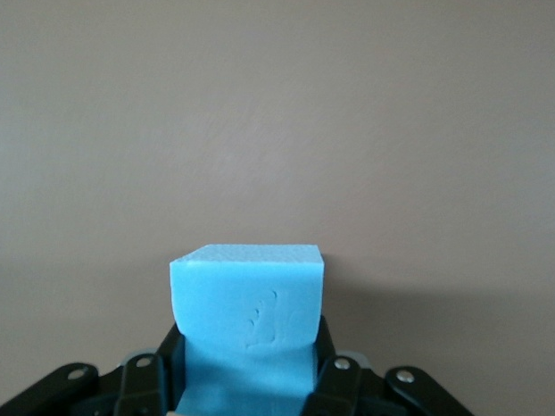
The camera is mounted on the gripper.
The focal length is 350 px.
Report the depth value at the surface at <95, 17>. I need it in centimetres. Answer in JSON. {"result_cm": 23.3}
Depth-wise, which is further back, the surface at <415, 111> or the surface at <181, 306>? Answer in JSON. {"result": "surface at <415, 111>"}
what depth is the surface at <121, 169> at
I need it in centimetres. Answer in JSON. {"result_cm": 22.7}
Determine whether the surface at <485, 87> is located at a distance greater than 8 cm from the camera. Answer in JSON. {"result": true}
